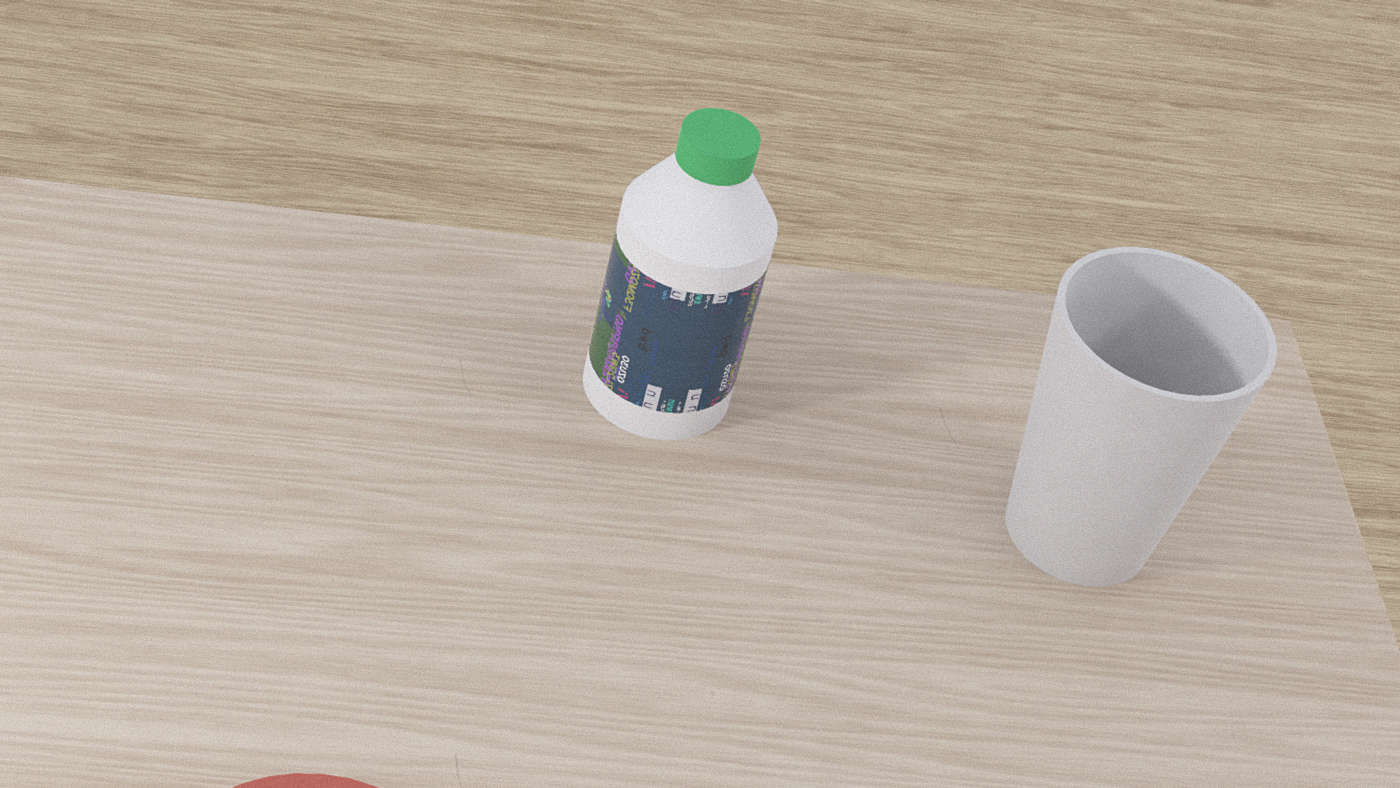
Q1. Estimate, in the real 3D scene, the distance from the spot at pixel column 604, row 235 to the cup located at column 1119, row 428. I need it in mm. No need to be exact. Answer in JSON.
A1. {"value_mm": 1652}

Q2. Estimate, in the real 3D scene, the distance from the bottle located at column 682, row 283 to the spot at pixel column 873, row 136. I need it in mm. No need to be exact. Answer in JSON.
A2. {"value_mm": 1835}

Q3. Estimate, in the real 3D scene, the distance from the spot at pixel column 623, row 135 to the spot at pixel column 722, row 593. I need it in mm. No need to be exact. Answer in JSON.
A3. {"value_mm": 1758}

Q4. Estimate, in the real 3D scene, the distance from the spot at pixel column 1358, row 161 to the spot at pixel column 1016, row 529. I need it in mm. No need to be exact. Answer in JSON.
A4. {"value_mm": 2035}

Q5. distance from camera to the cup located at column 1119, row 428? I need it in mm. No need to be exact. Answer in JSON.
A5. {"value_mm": 932}

